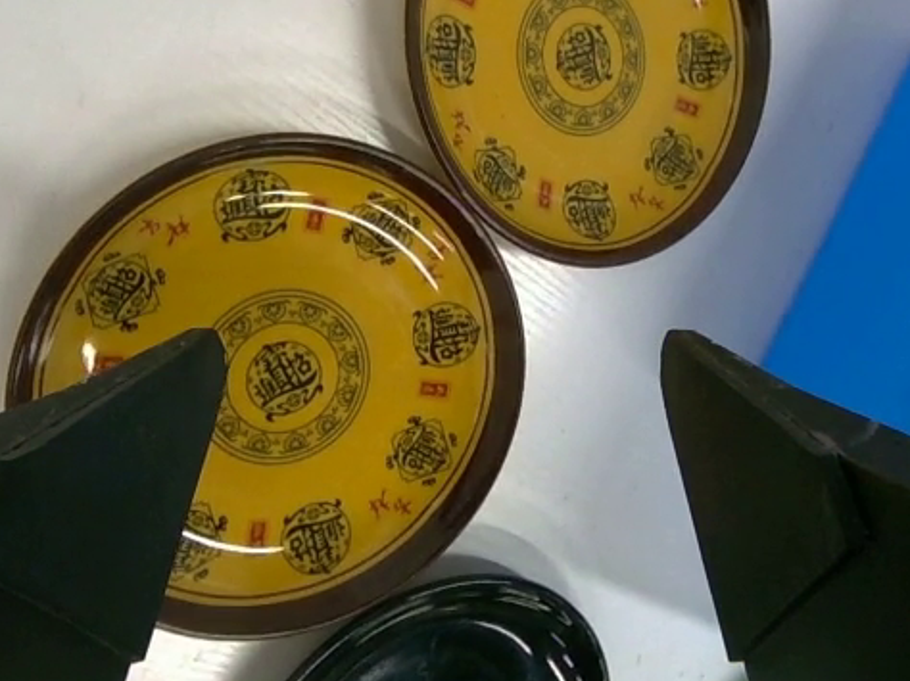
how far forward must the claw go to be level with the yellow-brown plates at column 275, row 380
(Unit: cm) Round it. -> about 4 centimeters
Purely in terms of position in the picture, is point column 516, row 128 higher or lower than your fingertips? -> higher
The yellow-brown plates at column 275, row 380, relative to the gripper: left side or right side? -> left
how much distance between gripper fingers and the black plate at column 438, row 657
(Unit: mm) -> about 171 millimeters
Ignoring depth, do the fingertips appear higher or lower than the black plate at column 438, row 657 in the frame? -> higher
